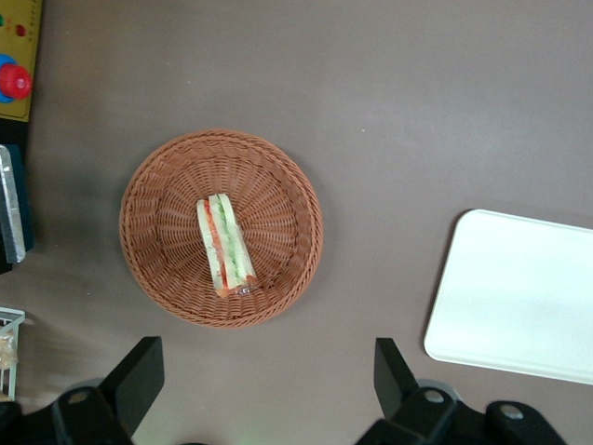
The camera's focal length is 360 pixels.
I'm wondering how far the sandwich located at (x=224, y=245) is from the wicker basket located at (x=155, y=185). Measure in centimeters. 15 cm
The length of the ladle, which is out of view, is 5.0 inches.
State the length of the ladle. 5.0 inches
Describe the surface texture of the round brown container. Woven wicker
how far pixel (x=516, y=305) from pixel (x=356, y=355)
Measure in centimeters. 28 cm
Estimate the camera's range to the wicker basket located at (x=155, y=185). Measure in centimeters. 53 cm
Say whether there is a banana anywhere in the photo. No
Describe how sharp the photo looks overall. Mostly clear and in focus
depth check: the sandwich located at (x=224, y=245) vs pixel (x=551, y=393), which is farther Pixel (x=551, y=393)
